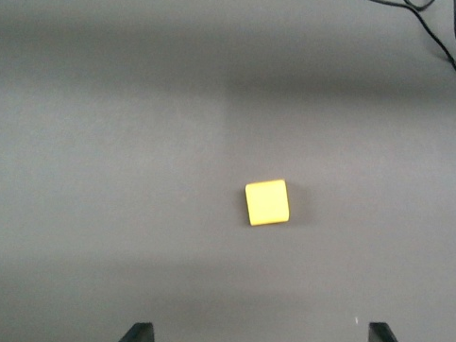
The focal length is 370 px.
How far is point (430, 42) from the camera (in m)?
0.489
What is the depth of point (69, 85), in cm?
50.8
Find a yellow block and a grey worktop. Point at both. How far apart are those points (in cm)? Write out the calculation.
Yellow block: at (267, 202), depth ~ 46.9 cm
Grey worktop: at (116, 119), depth ~ 51.0 cm
Difference in the image plane ~ 24.3 cm
Depth difference = 51.0 - 46.9 = 4.1 cm
Distance = sqrt(difference in the image plane**2 + depth difference**2) = sqrt(24.3**2 + 4.1**2) = 24.6 cm
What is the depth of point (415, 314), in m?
0.521
